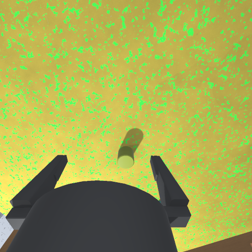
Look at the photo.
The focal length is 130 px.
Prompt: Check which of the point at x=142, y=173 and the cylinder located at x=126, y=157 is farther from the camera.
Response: Ranking the point at x=142, y=173 and the cylinder located at x=126, y=157 by depth, the farther comes out as the point at x=142, y=173.

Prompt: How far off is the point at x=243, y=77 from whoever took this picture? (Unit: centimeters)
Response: From the viewpoint of this photo, the point at x=243, y=77 is 21.8 cm away.

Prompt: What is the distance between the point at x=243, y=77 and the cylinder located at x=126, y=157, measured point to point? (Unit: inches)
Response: The point at x=243, y=77 and the cylinder located at x=126, y=157 are 9.3 in apart.

